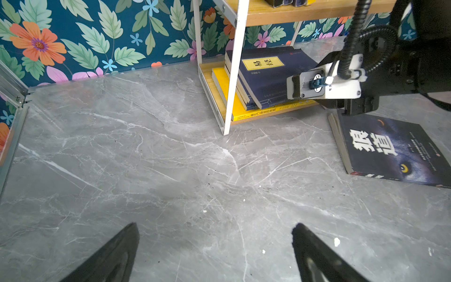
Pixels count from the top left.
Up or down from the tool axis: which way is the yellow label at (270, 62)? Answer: up
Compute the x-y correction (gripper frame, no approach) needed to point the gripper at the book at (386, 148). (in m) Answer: right by 0.363 meters, down by 0.077 meters
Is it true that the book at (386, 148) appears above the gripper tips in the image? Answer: yes
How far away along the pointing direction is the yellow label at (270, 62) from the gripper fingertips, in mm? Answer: 311 millimeters
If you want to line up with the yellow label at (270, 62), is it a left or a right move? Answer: right
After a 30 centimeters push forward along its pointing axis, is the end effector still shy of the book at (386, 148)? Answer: no
